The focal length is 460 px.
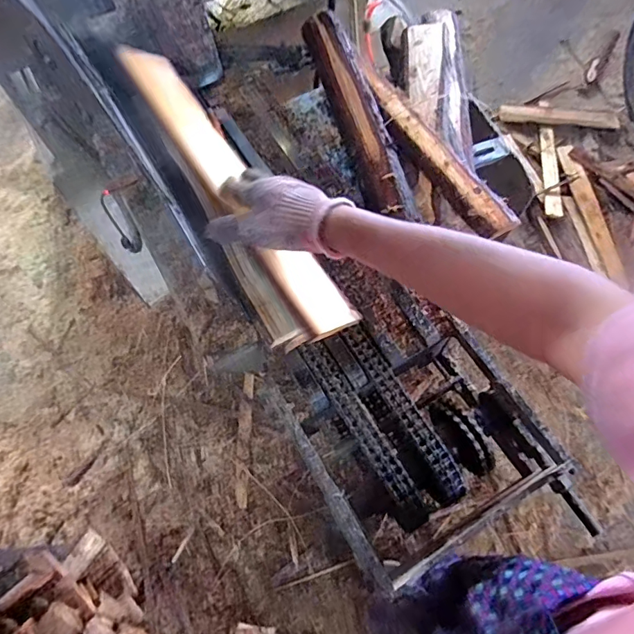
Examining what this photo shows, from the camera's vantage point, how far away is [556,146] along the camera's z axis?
72.00 inches

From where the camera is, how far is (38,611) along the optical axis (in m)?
0.877

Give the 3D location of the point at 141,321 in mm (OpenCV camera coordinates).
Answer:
(-585, 16, 1545)

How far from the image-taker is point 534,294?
0.352m

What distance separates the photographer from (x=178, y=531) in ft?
4.315

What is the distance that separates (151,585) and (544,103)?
2.292 metres

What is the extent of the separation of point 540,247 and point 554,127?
0.595 metres

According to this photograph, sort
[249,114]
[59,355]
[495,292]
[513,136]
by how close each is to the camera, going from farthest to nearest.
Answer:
1. [513,136]
2. [59,355]
3. [249,114]
4. [495,292]

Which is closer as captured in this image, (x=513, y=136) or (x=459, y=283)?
(x=459, y=283)

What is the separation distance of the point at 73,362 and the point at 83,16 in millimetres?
1157

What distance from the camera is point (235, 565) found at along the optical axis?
4.209 feet

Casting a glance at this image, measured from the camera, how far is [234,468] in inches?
53.98

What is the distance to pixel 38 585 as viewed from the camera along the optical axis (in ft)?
2.863

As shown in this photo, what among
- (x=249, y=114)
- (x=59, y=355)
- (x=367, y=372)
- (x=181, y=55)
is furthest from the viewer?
(x=59, y=355)

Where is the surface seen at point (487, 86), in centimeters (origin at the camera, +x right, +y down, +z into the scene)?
(75.3, -101.6, 201.8)

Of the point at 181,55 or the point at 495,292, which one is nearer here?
the point at 495,292

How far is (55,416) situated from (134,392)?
0.838ft

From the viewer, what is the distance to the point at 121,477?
4.491ft

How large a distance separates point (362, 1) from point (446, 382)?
2.947 ft

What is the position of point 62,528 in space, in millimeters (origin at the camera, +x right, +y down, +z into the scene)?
(-731, 606, 1332)

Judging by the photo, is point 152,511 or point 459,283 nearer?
point 459,283

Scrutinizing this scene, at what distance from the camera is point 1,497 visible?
1.363 m

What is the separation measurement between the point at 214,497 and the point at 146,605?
30.6 centimetres
